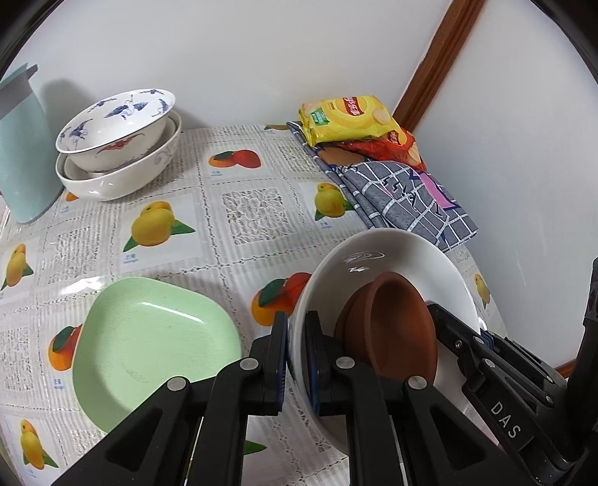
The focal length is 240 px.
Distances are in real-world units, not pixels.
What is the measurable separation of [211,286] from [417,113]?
26.57 inches

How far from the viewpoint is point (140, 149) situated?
219 mm

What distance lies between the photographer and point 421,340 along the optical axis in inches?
4.67

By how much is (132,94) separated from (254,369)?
0.416 metres

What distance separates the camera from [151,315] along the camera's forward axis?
176mm

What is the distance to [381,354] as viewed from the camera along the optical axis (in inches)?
4.39

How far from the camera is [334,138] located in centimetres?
39.0

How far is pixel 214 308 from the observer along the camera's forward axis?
17.8cm

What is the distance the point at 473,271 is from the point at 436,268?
1.154 feet

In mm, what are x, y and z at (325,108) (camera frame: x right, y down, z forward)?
(50, -253, 386)

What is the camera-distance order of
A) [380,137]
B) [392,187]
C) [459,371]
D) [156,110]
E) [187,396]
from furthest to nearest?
[380,137] → [392,187] → [156,110] → [459,371] → [187,396]

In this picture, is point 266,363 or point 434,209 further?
point 434,209

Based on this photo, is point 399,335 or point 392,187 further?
point 392,187

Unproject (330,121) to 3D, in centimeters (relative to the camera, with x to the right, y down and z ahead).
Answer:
(5.6, -21.6, 37.5)

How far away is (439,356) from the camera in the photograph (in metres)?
0.126

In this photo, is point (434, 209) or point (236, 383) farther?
point (434, 209)

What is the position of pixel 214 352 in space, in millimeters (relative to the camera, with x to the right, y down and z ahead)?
(-74, 94, 178)

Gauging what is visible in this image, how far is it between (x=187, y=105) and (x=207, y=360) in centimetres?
41.1

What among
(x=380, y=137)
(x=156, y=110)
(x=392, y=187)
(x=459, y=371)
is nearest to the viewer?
(x=459, y=371)

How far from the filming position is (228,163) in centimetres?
33.6

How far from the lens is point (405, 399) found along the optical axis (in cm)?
6.0

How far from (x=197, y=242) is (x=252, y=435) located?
206 millimetres

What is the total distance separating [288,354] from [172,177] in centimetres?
30.1
